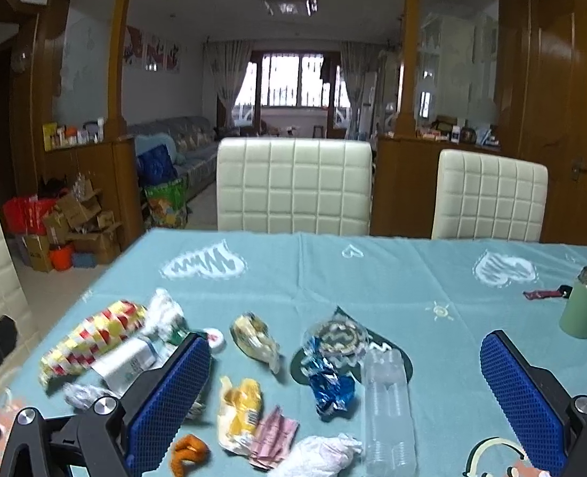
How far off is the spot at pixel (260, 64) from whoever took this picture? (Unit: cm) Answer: 497 centimetres
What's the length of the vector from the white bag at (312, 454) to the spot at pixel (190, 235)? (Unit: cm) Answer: 59 centimetres
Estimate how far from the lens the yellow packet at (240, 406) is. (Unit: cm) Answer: 29 centimetres
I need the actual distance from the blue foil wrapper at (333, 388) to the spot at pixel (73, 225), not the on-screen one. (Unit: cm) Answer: 244 centimetres
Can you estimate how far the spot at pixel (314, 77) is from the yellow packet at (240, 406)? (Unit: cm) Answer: 550 centimetres
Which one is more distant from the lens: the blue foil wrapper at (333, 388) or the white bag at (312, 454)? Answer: The blue foil wrapper
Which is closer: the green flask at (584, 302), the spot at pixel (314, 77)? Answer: The green flask at (584, 302)
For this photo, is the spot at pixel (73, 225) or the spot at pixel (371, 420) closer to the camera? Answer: The spot at pixel (371, 420)
